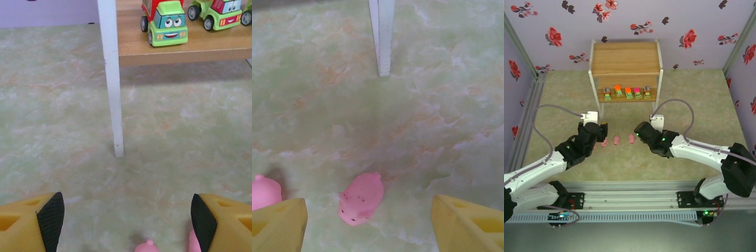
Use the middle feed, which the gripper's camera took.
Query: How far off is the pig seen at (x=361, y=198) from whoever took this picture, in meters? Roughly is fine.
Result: Roughly 0.17 m from the viewpoint.
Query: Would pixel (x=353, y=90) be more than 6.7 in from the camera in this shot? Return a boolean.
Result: True
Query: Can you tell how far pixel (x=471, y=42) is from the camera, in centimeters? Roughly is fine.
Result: About 25 cm from the camera.
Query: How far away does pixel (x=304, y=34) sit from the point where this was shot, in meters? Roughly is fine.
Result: Depth: 0.26 m.
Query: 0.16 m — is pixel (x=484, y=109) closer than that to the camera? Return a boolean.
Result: False
